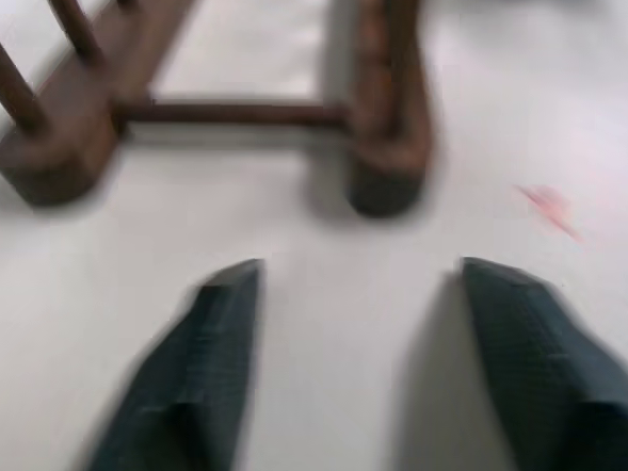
Q: Give me the direct distance from pixel 303,31 to pixel 339,418. Give it in millimetres. Digits only.
A: 151
Q: Which one is less deep in the scene, pixel 505,460 or pixel 526,271?
A: pixel 505,460
Q: Could you check if pixel 303,31 is closer to the camera than 130 millimetres? Yes or no?
A: no
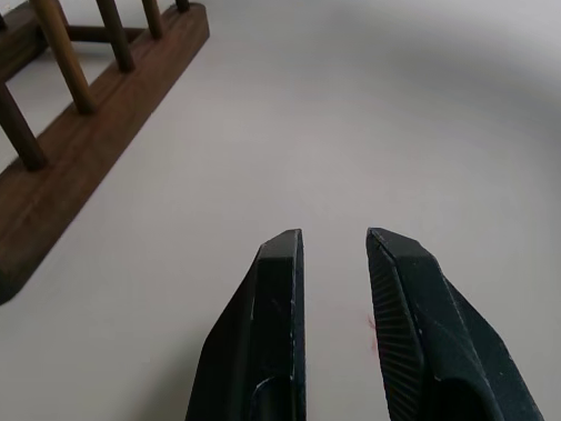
Q: Give me the direct distance from pixel 476,178 to pixel 471,163. Give it in millimetres. Digits only.
A: 9
Q: Which one is less deep in the scene, pixel 263,280 or pixel 476,178?
A: pixel 263,280
Q: Could you check if pixel 482,189 is closer to the camera than 300 millimetres? Yes or no?
A: yes
